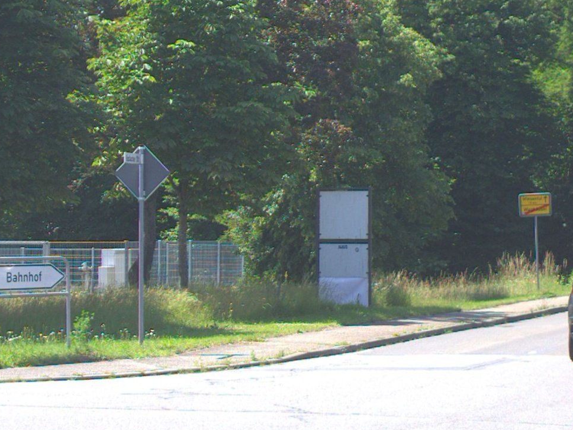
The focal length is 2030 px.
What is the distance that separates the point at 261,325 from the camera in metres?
33.7

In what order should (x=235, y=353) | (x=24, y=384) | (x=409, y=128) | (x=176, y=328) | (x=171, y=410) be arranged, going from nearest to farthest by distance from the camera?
1. (x=171, y=410)
2. (x=24, y=384)
3. (x=235, y=353)
4. (x=176, y=328)
5. (x=409, y=128)

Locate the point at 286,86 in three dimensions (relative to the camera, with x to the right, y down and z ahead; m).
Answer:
(0.01, -2.42, 38.69)

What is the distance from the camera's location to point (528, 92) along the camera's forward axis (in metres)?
79.8

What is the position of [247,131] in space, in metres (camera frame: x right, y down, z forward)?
(-0.73, -1.55, 38.14)

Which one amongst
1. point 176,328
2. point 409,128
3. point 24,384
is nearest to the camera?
point 24,384

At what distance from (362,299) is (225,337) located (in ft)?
39.1

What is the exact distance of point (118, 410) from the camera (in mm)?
18289

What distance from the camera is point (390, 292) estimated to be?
4512 cm

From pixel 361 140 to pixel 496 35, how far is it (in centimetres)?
3286

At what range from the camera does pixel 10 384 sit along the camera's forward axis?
22.2 m

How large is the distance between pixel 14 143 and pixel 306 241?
2572 centimetres

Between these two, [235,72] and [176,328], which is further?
[235,72]

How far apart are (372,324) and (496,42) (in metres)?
45.0

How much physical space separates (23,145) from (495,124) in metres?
46.6

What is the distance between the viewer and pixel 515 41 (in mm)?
79827

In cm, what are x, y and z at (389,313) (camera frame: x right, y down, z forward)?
(197, 185, 3860)

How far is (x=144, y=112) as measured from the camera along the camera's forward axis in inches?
1520

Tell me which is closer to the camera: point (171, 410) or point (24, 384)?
point (171, 410)

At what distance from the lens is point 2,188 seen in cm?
3378

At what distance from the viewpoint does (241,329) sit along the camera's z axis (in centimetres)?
3304

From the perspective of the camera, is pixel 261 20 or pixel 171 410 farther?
pixel 261 20

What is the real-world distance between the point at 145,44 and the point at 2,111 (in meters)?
3.55
